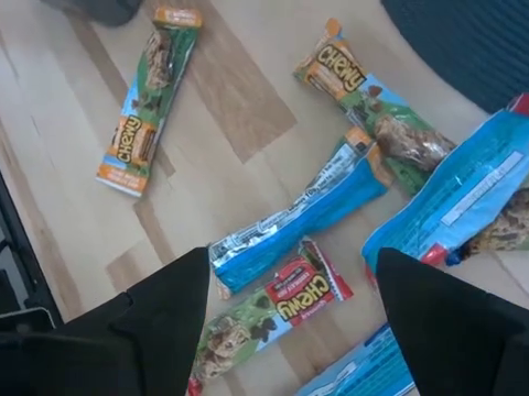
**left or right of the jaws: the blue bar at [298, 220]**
right

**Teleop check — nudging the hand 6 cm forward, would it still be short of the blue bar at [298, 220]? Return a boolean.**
True

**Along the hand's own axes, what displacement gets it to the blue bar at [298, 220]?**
Right 1.1 cm, down 2.6 cm, forward 9.0 cm

